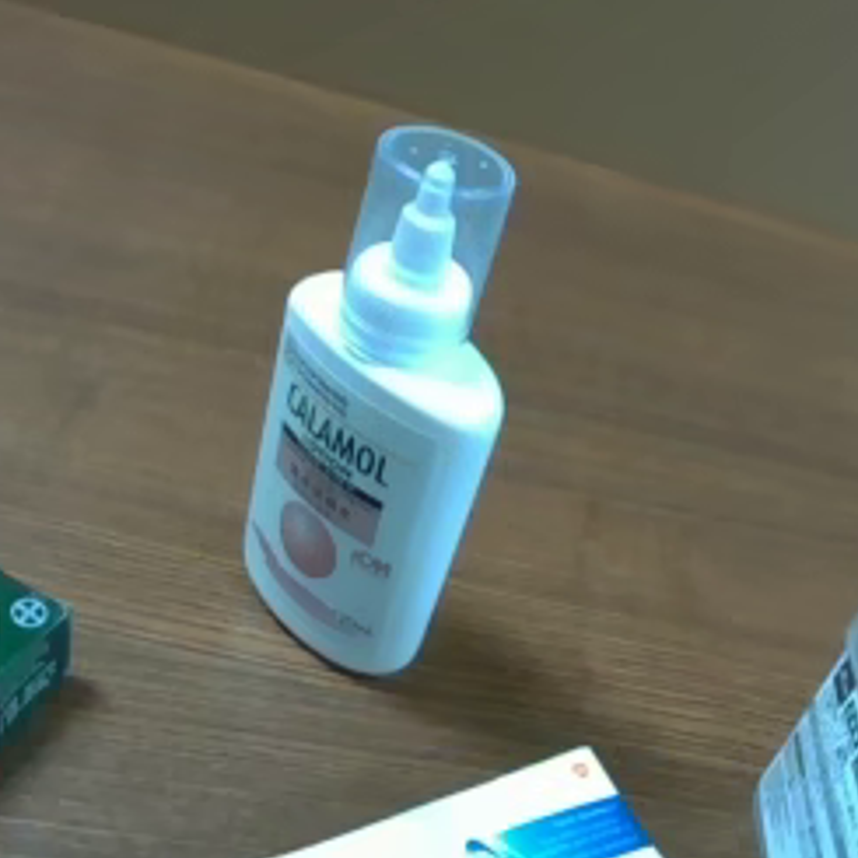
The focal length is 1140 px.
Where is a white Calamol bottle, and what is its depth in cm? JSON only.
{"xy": [386, 407], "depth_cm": 24.9}
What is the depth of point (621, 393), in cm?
45.0
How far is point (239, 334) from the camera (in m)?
0.407
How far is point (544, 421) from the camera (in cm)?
42.0
